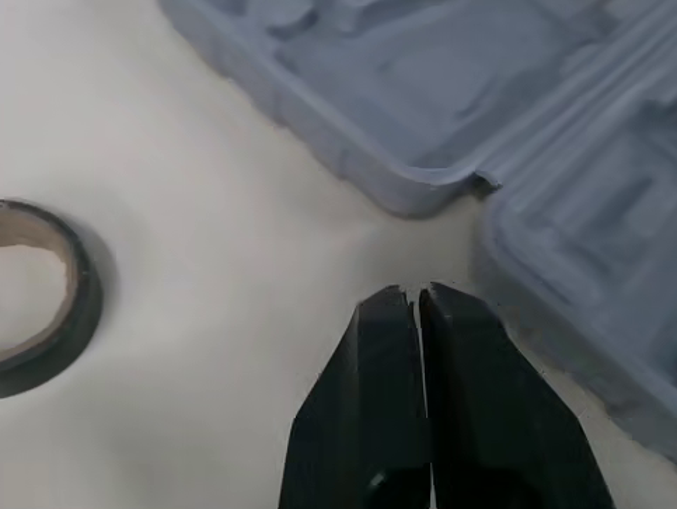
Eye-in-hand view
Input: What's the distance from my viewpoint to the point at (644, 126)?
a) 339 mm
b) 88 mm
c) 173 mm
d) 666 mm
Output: c
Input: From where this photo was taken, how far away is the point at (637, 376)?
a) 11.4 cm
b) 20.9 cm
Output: a
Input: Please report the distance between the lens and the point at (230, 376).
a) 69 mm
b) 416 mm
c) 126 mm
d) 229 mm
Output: c
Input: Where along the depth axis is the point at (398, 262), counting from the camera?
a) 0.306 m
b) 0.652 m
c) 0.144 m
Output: c
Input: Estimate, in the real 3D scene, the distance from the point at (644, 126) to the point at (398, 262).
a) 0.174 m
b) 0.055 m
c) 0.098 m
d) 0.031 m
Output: c
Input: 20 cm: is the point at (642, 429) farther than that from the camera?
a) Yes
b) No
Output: b
